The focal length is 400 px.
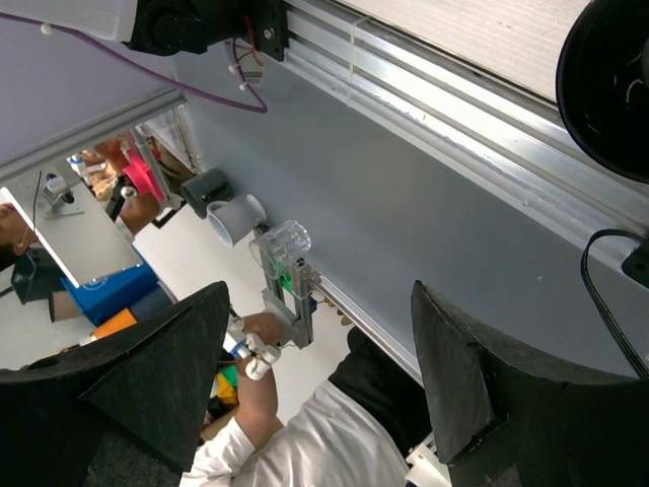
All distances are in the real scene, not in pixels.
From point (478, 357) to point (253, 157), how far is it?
2.294ft

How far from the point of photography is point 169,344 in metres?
0.096

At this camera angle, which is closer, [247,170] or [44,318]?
[247,170]

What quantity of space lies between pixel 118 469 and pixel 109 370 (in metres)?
0.021

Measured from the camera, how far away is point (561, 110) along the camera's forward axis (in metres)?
0.228

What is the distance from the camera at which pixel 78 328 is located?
2544mm

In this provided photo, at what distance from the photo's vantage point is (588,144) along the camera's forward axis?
228mm

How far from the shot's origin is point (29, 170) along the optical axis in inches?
27.42

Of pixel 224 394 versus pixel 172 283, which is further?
pixel 172 283

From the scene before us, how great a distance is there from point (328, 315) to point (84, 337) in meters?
1.581

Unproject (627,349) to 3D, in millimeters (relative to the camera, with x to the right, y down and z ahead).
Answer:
(196, 72, 262)

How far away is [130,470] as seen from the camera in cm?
7.9

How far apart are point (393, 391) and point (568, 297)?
0.773 metres

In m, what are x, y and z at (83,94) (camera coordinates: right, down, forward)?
(-0.443, -0.261, 0.701)

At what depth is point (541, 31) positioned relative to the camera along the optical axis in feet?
0.872

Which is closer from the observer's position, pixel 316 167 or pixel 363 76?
pixel 363 76

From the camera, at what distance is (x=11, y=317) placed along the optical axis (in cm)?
260.7

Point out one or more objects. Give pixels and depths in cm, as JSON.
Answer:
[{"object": "black bowl", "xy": [608, 81], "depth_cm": 22.0}]
